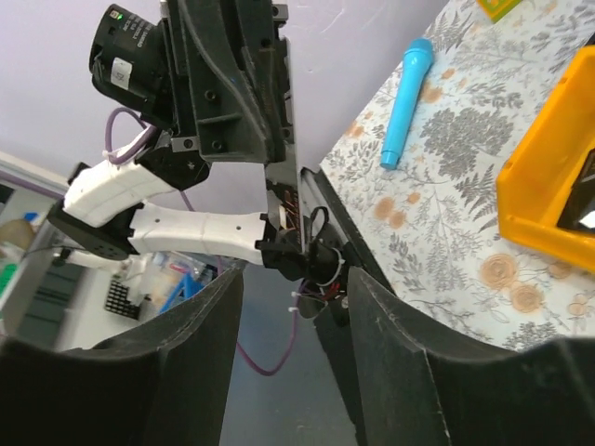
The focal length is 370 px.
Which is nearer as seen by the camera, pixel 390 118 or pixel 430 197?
pixel 430 197

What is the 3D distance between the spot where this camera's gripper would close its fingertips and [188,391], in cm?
7.3

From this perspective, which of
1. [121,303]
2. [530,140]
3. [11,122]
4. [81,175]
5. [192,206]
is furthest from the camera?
[121,303]

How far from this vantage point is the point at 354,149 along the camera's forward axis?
71.2 cm

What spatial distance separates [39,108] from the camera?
64.6 cm

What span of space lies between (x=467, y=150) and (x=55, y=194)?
2.438ft

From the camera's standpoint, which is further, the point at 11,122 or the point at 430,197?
the point at 11,122

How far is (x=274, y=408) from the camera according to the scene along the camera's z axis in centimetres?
58.3

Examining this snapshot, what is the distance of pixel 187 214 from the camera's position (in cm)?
53.1

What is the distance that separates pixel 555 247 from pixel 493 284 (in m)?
0.081

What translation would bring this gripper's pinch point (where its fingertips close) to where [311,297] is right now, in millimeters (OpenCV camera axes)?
(25, 102, 475)

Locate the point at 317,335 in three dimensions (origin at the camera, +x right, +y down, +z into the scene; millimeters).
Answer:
(31, 172, 573)

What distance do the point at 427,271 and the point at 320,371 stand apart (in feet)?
0.715

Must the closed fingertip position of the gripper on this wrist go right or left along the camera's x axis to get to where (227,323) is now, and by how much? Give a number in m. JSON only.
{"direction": "left", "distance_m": 0.023}

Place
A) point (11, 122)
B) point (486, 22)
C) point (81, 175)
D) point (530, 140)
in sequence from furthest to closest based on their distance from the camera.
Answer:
point (11, 122)
point (486, 22)
point (81, 175)
point (530, 140)

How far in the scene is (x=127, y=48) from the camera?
26.7 centimetres

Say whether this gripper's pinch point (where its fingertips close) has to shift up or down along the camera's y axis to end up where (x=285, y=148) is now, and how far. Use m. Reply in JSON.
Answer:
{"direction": "up", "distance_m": 0.058}

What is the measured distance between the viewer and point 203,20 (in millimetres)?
197

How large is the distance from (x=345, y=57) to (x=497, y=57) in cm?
29.4

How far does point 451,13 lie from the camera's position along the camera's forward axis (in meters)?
0.639

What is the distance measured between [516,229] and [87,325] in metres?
2.666

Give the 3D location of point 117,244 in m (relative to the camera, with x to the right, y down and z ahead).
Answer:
(-0.251, 0.025, 0.504)

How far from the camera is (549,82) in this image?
1.405ft

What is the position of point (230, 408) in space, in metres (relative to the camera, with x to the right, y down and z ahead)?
(-0.129, 0.345, 0.687)

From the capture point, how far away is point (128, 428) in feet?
0.194

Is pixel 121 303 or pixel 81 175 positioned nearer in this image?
pixel 81 175

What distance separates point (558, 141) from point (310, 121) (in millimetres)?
505
